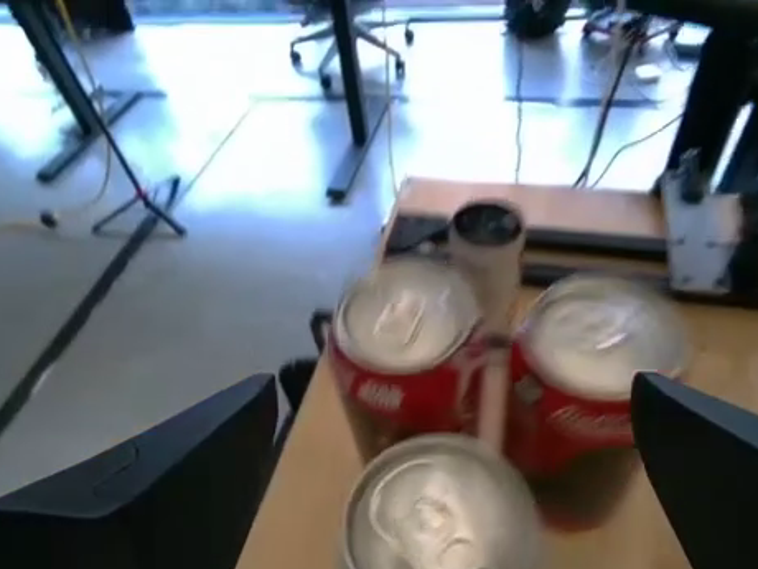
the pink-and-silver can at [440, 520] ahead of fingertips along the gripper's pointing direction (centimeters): 3
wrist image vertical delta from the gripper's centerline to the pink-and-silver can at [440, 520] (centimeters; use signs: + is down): 6
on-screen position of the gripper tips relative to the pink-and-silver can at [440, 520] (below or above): above
